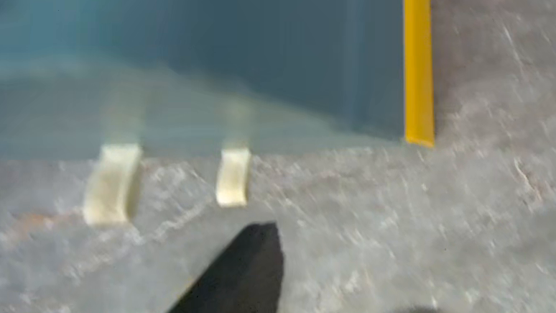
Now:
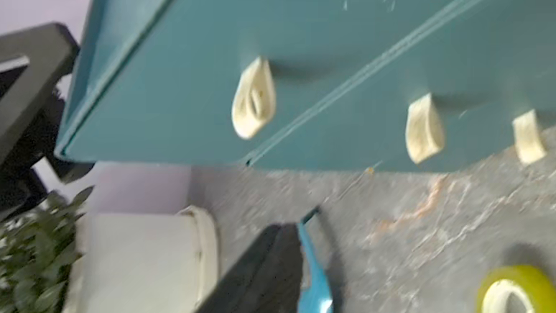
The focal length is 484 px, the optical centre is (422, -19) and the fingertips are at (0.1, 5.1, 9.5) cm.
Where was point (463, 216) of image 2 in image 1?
[167, 210]
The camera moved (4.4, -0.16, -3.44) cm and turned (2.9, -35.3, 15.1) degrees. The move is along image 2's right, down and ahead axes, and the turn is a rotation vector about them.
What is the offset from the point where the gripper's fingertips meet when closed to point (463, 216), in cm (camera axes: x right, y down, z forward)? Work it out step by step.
Same point in image 1: (167, 210)
Lens distortion: small
With the camera's turn undone = (167, 210) rotated by (-2.9, 35.3, -15.1) degrees = (547, 239)
Shift in x = 547 - 463 = 84 px
Pixels from centre = 547 - 422 = 125 px
Depth = (focal length * move right - pixels from centre * move ahead) / shift = (484 * 4.4 - 125 * (-3.44)) / 84 = (2129.6 - (-430)) / 84 = 2559.6 / 84 = 30.5 cm
Right of the camera ~ 2.6 cm
Down from the camera ~ 13.8 cm
From the fingertips = (right, down, depth) - fingertips = (2.6, 13.8, 30.5) - (0.1, 5.1, 9.5) = (2.5, 8.7, 21.0) cm
Would closing now pinch that exact spot? no
